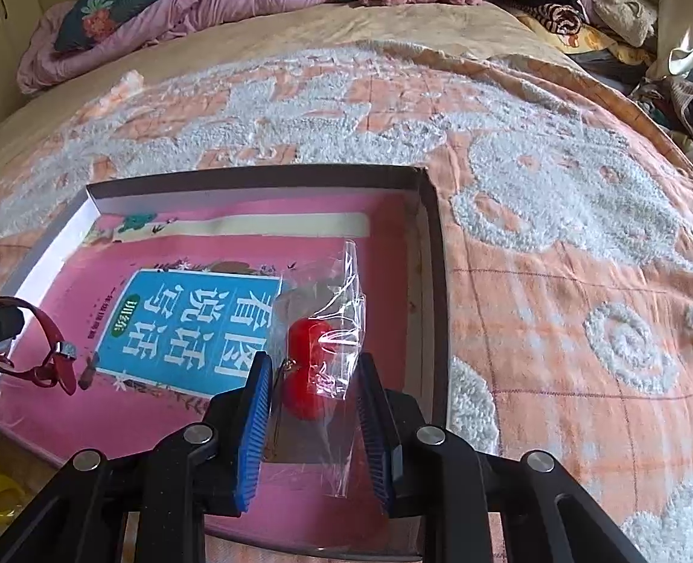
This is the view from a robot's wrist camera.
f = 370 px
the spot at pixel x=218, y=290 range from camera: 0.222 m
the spot at pixel x=279, y=244 camera depth: 0.251 m
straight-line distance the spot at pixel x=394, y=455 to the spot at pixel x=538, y=117: 0.440 m
shallower of the spot at pixel x=454, y=219 and the spot at pixel x=394, y=455: the spot at pixel x=394, y=455
farthest of the spot at pixel x=521, y=165 and the spot at pixel x=538, y=117: the spot at pixel x=538, y=117
the spot at pixel x=372, y=406 distance from lens: 0.089 m
the spot at pixel x=454, y=219–the spot at pixel x=521, y=165 distance: 0.114 m
the spot at pixel x=218, y=290 ↔ the spot at pixel x=372, y=406 distance: 0.161 m
